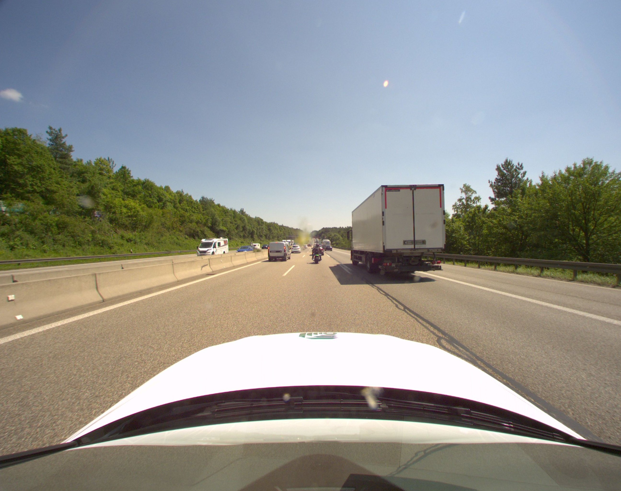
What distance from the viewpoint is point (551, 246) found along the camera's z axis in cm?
1595

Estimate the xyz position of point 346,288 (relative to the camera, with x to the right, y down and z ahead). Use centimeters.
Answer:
(111, 153, 821)

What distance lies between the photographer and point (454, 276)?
34.6ft

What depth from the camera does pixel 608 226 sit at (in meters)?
14.1

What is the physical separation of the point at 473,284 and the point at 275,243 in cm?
1637

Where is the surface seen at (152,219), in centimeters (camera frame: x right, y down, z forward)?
(-3350, -513, 4804)

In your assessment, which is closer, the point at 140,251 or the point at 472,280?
the point at 472,280

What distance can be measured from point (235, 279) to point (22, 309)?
6.37 m

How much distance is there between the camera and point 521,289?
744 centimetres

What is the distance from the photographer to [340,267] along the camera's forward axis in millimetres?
15921

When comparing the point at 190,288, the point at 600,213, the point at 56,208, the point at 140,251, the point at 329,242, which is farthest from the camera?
the point at 329,242

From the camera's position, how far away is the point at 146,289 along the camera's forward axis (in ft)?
26.8

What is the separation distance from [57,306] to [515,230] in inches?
1054

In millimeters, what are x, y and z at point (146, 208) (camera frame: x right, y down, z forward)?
(-36519, -7526, 50330)

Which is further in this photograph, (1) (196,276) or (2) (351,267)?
(2) (351,267)

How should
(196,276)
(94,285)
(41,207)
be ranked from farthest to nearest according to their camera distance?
(41,207) > (196,276) > (94,285)

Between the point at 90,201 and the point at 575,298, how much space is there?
182 feet

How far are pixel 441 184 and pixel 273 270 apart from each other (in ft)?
33.4

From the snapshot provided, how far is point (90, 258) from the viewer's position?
2632 centimetres

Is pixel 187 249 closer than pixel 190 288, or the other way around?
pixel 190 288

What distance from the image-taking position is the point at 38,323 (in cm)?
480

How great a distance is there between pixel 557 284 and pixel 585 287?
0.68 m

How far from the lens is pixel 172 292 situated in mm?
7957
